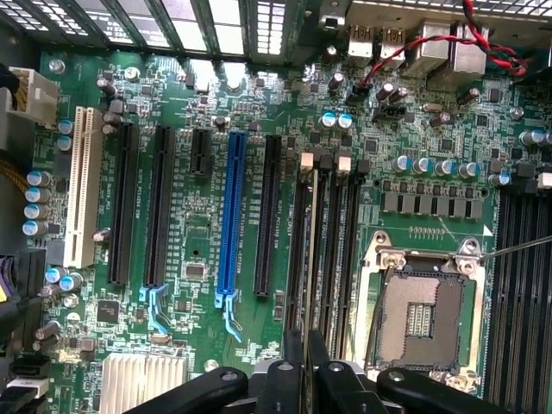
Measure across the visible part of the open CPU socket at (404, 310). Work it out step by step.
Real size ≈ 7.5 cm
Endpoints: (359, 307), (480, 315)
Apparent size = √((480 − 359)² + (315 − 307)²) = 121 px
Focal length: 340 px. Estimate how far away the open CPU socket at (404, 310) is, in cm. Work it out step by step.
Depth = focal length × real size ÷ apparent size = 340 × 7.5 ÷ 121 = 21.1 cm
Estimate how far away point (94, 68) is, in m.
0.193
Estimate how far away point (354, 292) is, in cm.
20.1
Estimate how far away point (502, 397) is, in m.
0.204
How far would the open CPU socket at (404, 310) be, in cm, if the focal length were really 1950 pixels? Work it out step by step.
Depth = focal length × real size ÷ apparent size = 1950 × 7.5 ÷ 121 = 120.9 cm
